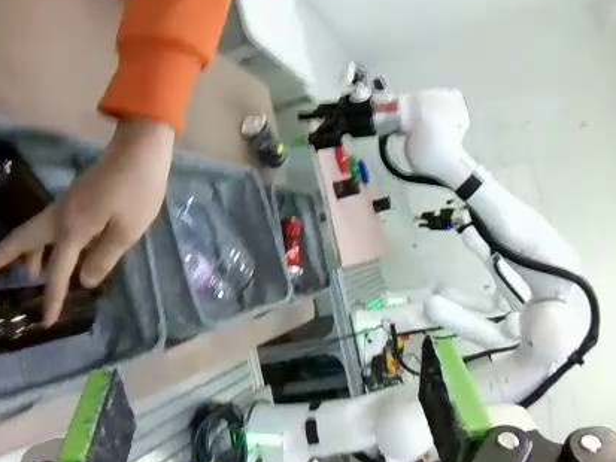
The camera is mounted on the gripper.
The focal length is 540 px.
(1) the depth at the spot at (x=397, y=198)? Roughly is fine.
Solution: about 348 cm
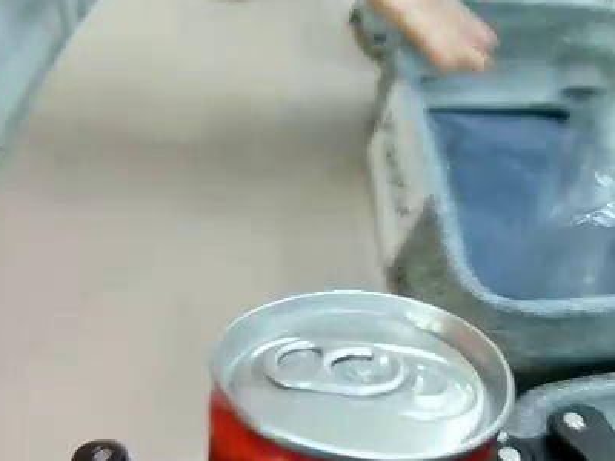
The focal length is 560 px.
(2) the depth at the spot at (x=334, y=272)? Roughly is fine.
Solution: about 35 cm
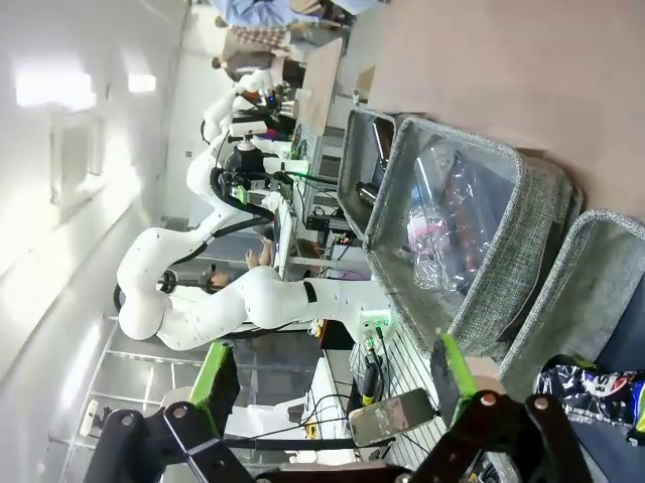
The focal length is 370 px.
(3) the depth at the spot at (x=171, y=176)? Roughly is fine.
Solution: about 524 cm
